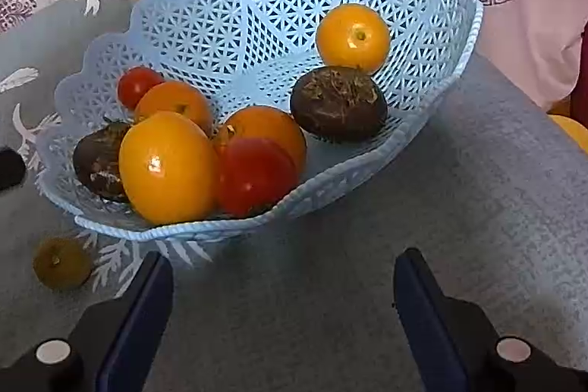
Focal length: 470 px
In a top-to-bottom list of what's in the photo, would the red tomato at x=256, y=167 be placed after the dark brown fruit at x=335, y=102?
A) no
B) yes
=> B)
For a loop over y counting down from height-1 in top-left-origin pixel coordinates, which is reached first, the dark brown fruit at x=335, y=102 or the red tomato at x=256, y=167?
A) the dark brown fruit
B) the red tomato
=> B)
